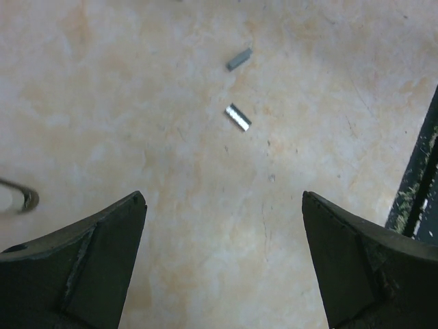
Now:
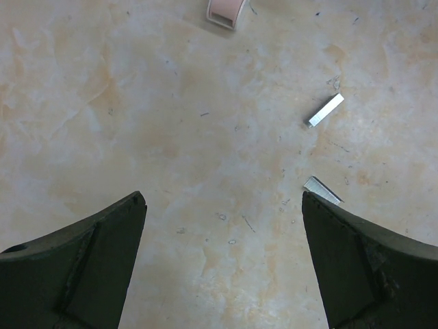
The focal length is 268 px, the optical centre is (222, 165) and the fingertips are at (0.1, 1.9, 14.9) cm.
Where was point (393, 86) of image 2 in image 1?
[287, 52]
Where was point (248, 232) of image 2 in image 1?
[180, 142]
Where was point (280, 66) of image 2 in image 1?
[212, 28]
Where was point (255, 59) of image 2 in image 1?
[194, 21]
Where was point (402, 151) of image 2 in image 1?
[292, 95]
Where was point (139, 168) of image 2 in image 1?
[99, 85]
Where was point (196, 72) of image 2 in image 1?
[151, 24]
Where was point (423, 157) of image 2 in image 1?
[307, 101]
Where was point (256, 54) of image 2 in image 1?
[196, 18]
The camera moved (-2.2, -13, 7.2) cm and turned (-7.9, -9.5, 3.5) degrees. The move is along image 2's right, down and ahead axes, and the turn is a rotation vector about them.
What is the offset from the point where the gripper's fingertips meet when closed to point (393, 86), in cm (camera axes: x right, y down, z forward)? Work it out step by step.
Match in image 1: (287, 52)
Lens distortion: small
With the camera's turn undone = (287, 52) rotated by (7.9, 9.5, -3.5) degrees = (334, -9)
Disparity in y = -9 − 86 = -95 px
Pixels from centre = -9 − 165 = -174 px
Depth = (focal length × move down − pixels from centre × move ahead) / disparity = (268 × (-13) − (-174) × 7.2) / (-95) = (-3484 − (-1252.8)) / (-95) = -2231.2 / (-95) = 23.5 cm
Right of the camera ≈ 15.2 cm
Down from the camera ≈ -6.9 cm
From the fingertips = (right, down, depth) − fingertips = (15.2, -6.9, 23.5) − (0.1, 1.9, 14.9) = (15.1, -8.8, 8.6) cm
Would closing now pinch that exact spot? no
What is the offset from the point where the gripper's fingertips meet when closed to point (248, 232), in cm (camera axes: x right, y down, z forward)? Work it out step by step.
Match in image 1: (180, 142)
Lens distortion: small
With the camera's turn undone = (180, 142) rotated by (7.9, 9.5, -3.5) degrees = (222, 106)
Disparity in y = 106 − 232 = -126 px
Pixels from centre = 106 − 165 = -59 px
Depth = (focal length × move down − pixels from centre × move ahead) / disparity = (268 × (-13) − (-59) × 7.2) / (-126) = (-3484 − (-424.8)) / (-126) = -3059.2 / (-126) = 24.3 cm
Right of the camera = (x − centre x) × depth / focal length = (248 − 222) × 24.3 / 268 = 2.4 cm
Down from the camera = (y − centre y) × depth / focal length = (232 − 165) × 24.3 / 268 = 6.1 cm
From the fingertips = (right, down, depth) − fingertips = (2.4, 6.1, 24.3) − (0.1, 1.9, 14.9) = (2.3, 4.2, 9.4) cm
Would closing now pinch that exact spot? no
